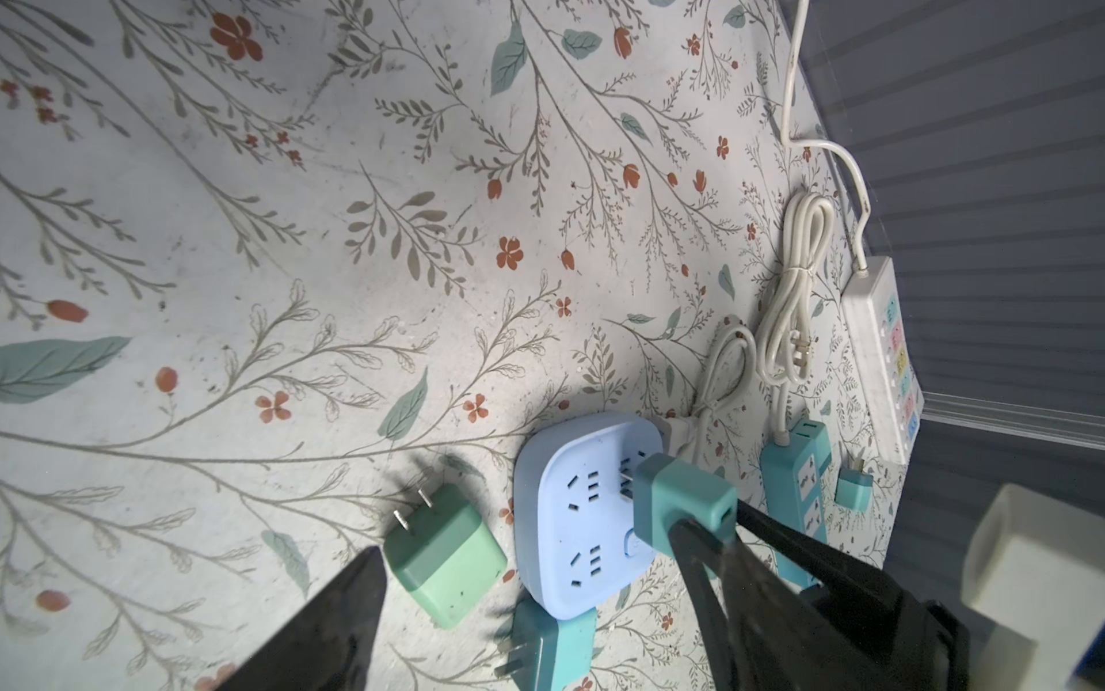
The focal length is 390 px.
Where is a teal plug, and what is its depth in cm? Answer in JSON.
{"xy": [550, 644], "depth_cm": 21.4}
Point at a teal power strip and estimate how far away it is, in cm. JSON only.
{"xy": [792, 466], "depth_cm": 36.2}
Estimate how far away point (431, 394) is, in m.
0.19
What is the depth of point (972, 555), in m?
0.12
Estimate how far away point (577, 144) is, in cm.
22.9
